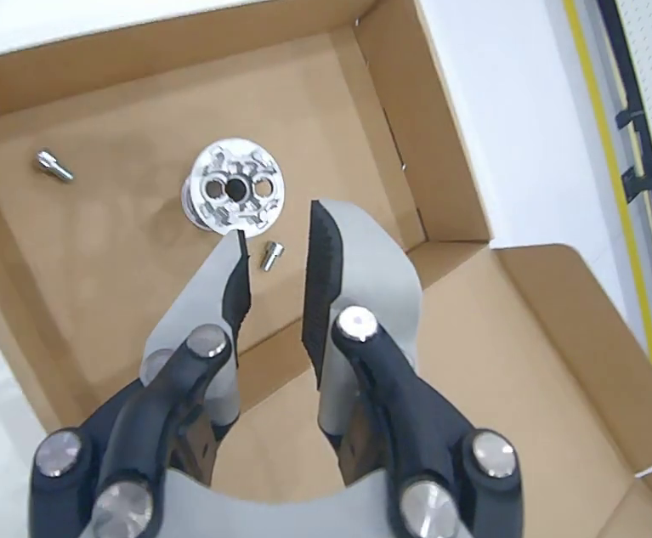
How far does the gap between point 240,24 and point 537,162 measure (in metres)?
1.516

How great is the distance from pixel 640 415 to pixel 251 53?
37.8 centimetres

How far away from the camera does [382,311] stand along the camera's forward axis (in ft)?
0.316

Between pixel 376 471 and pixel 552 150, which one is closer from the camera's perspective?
pixel 376 471

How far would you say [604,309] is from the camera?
290 millimetres

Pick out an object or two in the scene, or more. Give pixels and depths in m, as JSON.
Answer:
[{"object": "screw", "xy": [53, 167], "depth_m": 0.218}, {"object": "flanged disc", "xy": [230, 189], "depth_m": 0.232}, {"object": "short pin", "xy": [271, 255], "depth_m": 0.300}]

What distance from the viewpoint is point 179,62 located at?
0.245 meters

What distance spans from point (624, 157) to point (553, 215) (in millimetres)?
547

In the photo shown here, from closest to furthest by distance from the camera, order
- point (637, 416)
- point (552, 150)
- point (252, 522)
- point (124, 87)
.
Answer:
1. point (252, 522)
2. point (124, 87)
3. point (637, 416)
4. point (552, 150)

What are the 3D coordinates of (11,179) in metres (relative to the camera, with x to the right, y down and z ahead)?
(-0.180, -0.048, 0.212)

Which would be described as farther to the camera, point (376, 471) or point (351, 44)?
point (351, 44)

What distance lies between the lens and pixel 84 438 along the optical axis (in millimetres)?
72

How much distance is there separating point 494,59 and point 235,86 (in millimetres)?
1387

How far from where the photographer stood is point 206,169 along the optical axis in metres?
0.222

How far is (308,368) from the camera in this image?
25.9cm

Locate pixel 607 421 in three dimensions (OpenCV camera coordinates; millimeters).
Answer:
(207, 114, 323)

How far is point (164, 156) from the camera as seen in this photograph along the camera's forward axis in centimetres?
25.5

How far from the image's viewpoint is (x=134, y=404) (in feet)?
0.240
